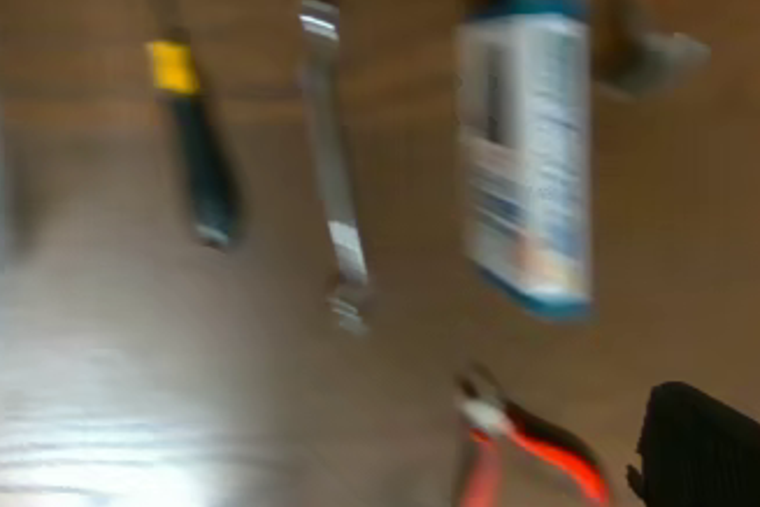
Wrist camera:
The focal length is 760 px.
**In this picture, the screwdriver is left of the gripper or right?**
Left

**Depth of the thin metal wrench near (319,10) from the viewer (inches)? Roughly is fine.**
Approx. 14 inches

**How far is the screwdriver in front of your fingers, counting only the direction they point (inches)? Roughly is fine.**
Approx. 10 inches

